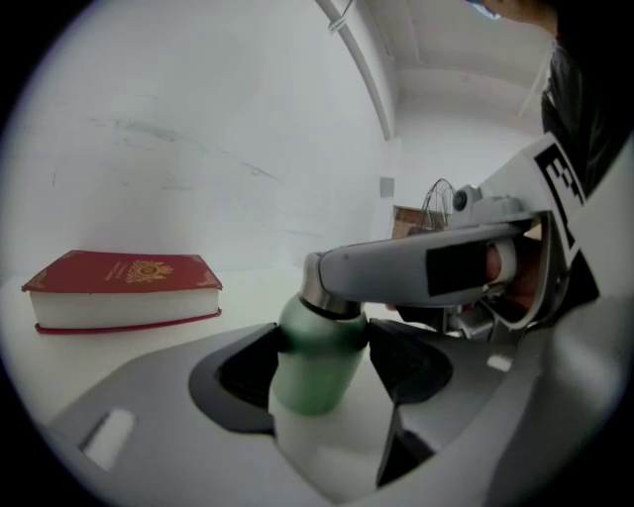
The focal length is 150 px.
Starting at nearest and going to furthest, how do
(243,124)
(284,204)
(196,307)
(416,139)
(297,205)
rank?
(196,307), (243,124), (284,204), (297,205), (416,139)

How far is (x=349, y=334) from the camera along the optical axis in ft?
0.312

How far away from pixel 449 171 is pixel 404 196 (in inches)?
23.15

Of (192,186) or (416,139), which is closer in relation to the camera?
(192,186)

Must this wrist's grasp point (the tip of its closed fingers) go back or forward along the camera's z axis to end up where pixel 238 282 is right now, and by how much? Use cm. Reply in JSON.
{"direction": "forward", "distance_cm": 21.7}

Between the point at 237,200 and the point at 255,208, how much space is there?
2.30 inches

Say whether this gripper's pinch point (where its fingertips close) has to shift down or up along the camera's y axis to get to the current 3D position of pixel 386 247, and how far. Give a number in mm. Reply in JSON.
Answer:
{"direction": "up", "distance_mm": 56}

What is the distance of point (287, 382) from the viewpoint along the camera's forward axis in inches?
3.99

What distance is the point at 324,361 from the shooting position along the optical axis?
9.3 centimetres

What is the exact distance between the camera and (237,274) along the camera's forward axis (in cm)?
36.9

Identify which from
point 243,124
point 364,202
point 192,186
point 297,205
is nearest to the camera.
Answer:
point 192,186

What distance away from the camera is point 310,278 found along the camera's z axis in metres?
0.098

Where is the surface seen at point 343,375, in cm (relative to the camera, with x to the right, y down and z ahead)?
(2.0, 9.9, 9.9)

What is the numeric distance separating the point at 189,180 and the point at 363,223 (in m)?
1.172

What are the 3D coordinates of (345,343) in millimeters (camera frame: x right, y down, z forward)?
(19, 63, 94)

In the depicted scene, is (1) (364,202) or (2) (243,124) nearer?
(2) (243,124)

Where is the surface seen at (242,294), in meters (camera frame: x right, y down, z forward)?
(-0.156, 0.086, 0.280)

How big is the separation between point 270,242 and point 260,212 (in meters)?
0.106

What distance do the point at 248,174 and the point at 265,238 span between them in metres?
0.194

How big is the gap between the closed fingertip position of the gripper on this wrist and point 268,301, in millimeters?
210

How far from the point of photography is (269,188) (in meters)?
0.417

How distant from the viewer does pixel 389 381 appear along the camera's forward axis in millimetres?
79

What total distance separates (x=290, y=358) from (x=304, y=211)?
0.534 metres

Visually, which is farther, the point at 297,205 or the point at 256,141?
the point at 297,205

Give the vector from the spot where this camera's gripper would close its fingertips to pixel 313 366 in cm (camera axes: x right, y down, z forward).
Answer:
(-1.2, 3.1, -1.6)

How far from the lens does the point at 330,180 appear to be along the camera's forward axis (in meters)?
0.669

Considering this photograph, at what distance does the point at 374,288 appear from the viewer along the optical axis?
60mm
